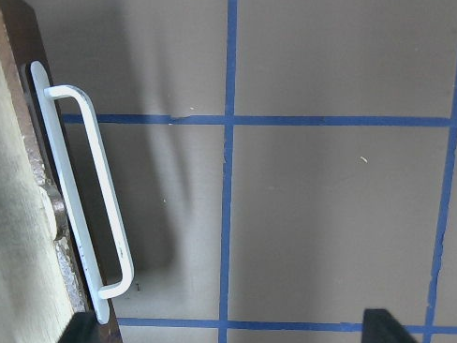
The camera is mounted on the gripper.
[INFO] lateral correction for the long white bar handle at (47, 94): left
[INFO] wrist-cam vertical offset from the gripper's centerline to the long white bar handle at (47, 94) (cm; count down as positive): -9
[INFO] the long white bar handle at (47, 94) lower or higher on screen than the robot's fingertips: higher
